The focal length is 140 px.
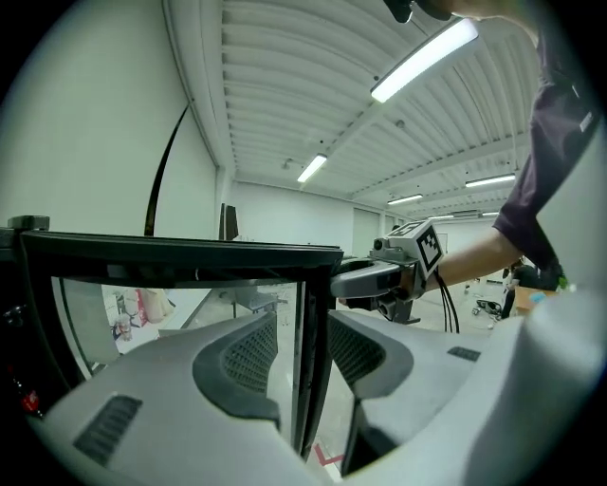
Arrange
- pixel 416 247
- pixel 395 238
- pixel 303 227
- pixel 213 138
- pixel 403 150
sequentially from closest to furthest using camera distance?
pixel 416 247 < pixel 395 238 < pixel 213 138 < pixel 403 150 < pixel 303 227

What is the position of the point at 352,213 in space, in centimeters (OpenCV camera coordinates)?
(180.7, -107.4, 492.5)

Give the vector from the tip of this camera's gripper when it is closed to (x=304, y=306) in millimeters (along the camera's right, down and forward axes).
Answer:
(-4, 29, 70)

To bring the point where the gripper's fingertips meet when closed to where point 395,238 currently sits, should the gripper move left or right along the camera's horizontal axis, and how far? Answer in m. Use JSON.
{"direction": "right", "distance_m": 0.145}

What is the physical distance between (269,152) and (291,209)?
5.922 feet

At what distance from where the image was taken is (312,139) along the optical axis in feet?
7.283

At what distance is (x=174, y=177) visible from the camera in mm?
1185

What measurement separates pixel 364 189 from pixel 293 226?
8.227 feet

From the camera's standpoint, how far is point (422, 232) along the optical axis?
0.173 metres

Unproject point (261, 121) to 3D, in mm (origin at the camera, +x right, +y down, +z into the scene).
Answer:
(-628, -1901, 1799)

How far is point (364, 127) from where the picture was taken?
63.52 inches

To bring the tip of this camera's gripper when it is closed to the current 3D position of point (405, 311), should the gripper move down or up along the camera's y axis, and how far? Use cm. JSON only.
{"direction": "down", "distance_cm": 5.9}

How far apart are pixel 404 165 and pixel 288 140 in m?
2.523

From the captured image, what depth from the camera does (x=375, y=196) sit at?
14.512 feet

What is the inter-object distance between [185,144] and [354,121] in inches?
90.65

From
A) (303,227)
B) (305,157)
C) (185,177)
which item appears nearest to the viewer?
(185,177)

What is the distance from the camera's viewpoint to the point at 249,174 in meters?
3.638

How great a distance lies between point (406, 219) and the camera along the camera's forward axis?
541.0 centimetres

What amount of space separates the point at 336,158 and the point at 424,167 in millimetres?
1991

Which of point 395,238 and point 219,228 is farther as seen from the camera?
point 219,228

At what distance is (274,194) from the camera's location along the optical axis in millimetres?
4032

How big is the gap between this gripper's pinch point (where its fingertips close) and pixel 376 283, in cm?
11.1

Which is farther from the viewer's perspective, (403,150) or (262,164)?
(262,164)

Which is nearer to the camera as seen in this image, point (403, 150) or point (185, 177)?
point (185, 177)

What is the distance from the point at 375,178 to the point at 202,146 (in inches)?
152.40

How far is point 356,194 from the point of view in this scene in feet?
14.711

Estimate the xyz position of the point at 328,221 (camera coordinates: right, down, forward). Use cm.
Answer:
(87.4, -70.0, 460.4)
